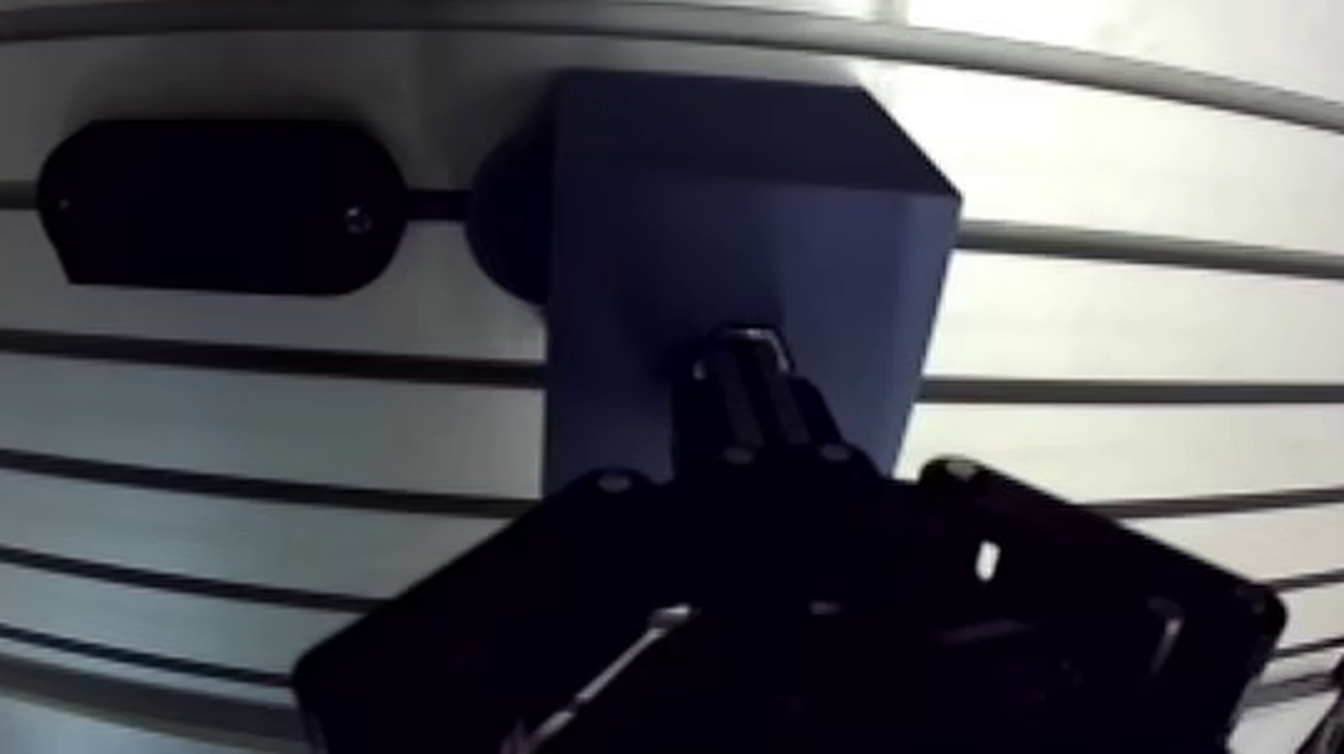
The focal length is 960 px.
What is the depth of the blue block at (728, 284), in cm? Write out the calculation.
Actual size ~ 7.3 cm
Opposite edges: (550, 281), (938, 288)
Size in the image = sqrt((938 - 550)**2 + (288 - 281)**2) = 388 px
Distance from the camera = focal length * actual size / size in the image = 960 * 7.3 / 388 = 18.1 cm
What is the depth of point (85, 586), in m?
0.317
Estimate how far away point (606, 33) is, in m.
0.223
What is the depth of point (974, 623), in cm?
9.1
